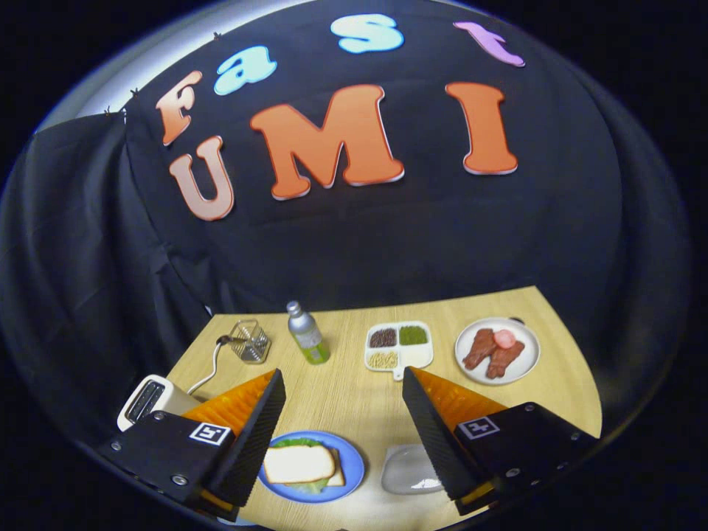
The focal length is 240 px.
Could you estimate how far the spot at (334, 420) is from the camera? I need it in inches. 15.1 in
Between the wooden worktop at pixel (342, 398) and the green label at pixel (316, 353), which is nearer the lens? the wooden worktop
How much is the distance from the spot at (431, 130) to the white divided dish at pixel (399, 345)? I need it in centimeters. 59.5 cm
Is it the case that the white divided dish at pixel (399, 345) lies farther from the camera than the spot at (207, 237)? no
